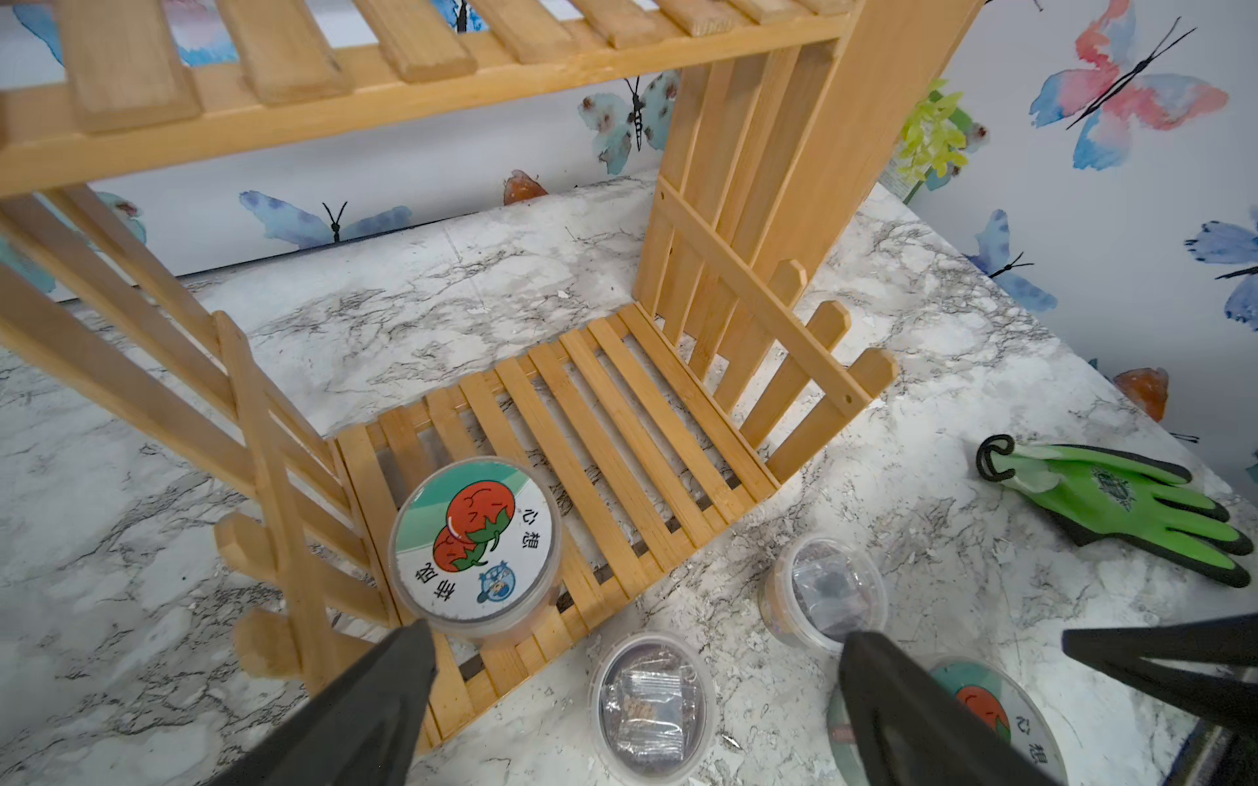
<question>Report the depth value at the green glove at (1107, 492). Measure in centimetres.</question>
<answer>40.7 cm from the camera.</answer>
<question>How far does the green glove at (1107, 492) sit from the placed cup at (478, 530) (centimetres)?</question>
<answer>I get 54.9 cm.</answer>
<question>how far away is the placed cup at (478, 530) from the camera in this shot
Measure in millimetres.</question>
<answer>I'd say 222 mm.</answer>
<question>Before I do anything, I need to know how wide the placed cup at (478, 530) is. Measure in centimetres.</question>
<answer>8.2 cm or so.</answer>
